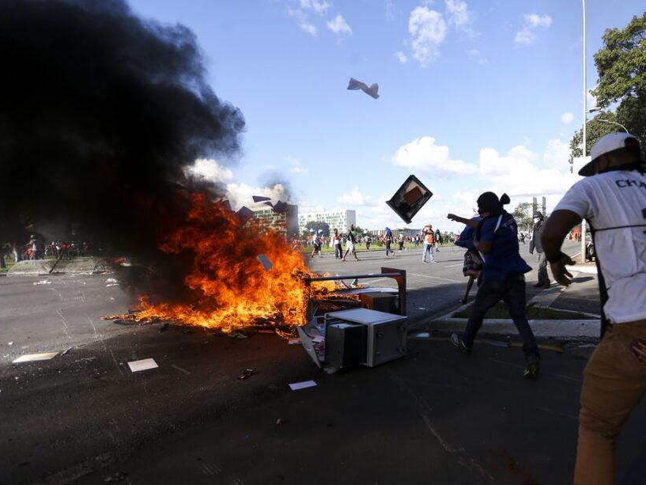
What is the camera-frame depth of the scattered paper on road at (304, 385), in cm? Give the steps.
Edges: (289, 387), (316, 383)
True size across the view ≈ 26.2 cm
Size in the image = √((316 − 289)² + (387 − 383)²) = 27 px
Focal length ≈ 450 px
Distance = focal length × true size ÷ size in the image = 450 × 26.2 ÷ 27 = 436.7 cm
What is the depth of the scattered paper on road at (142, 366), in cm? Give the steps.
Edges: (129, 367), (156, 362)
True size across the view ≈ 30.8 cm
Size in the image = √((156 − 129)² + (367 − 362)²) = 27 px
Distance = focal length × true size ÷ size in the image = 450 × 30.8 ÷ 27 = 513.3 cm
